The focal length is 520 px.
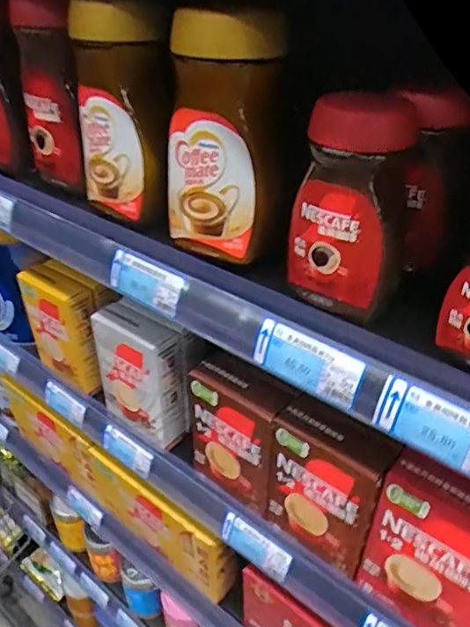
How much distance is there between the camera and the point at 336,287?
355mm

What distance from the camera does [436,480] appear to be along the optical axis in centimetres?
39.9

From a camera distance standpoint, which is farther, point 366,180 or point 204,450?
point 204,450

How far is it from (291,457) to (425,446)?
15.6 centimetres

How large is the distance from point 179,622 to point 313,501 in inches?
22.31

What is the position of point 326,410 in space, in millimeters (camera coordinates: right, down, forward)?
(78, 84, 450)

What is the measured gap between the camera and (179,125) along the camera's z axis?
379 mm

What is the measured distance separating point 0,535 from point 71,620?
0.936ft

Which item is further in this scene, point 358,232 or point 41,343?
point 41,343

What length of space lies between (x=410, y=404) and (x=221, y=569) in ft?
1.586

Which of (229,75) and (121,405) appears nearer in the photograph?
(229,75)

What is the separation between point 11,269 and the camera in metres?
0.705

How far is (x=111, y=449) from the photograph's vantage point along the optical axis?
66.8 centimetres

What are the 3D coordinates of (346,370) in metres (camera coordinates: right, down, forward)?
(0.074, 0.038, 0.349)

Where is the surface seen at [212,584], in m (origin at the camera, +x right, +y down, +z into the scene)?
(-0.030, 0.368, 0.714)

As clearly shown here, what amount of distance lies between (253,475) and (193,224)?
0.833 ft

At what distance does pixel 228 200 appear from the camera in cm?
38.7

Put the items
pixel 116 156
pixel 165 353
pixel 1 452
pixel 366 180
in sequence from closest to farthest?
pixel 366 180
pixel 116 156
pixel 165 353
pixel 1 452

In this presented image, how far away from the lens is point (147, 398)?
0.579m

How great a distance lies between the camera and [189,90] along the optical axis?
37.0cm

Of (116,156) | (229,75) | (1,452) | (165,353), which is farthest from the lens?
(1,452)

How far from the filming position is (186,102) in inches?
14.77

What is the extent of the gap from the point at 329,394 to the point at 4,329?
0.594m
